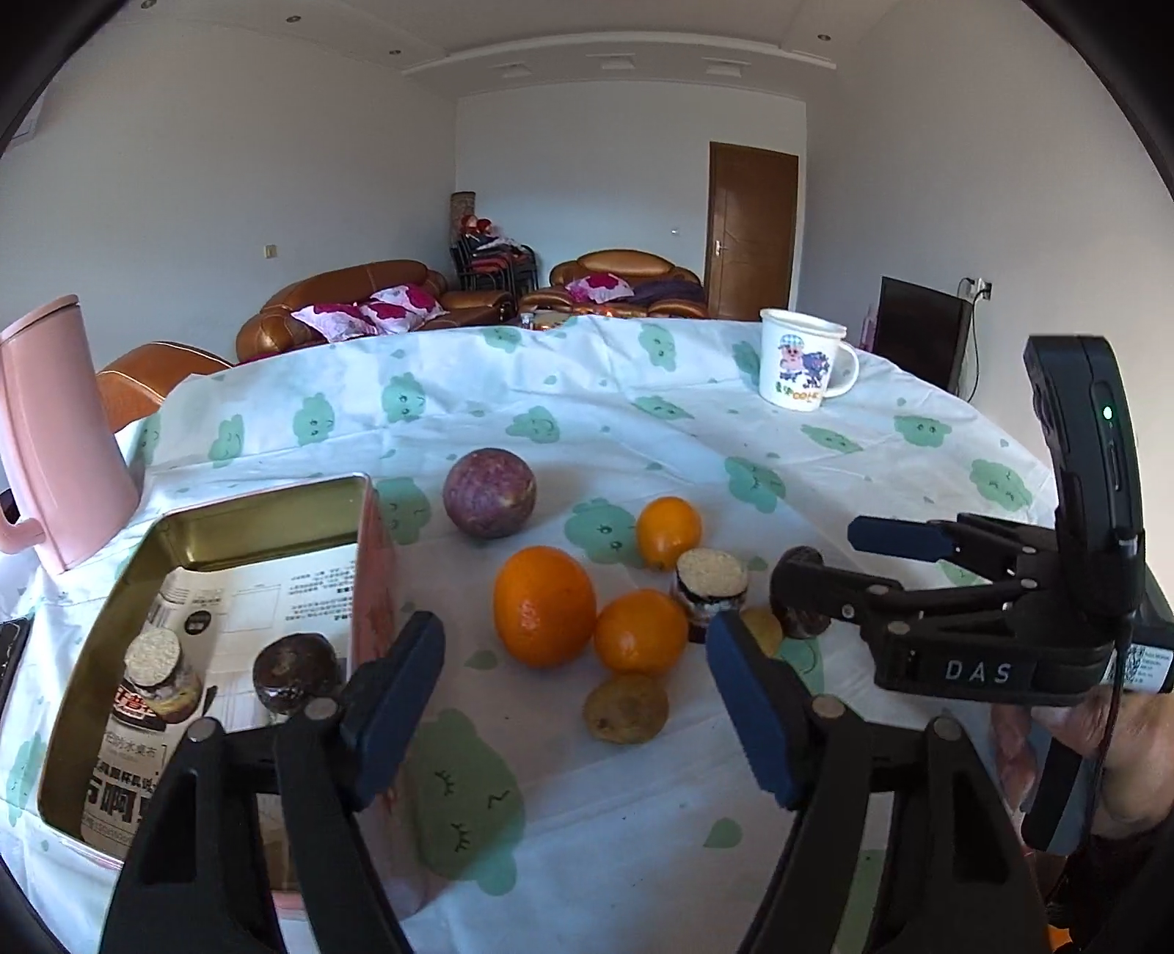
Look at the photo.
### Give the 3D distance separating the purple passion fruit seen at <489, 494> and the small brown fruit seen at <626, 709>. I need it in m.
It comes to 0.128 metres.

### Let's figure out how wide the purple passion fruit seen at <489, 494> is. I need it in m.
Probably around 0.050 metres.

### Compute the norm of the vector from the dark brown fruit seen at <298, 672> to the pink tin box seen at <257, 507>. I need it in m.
About 0.118 metres apart.

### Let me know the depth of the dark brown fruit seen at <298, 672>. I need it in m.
Looks like 0.136 metres.

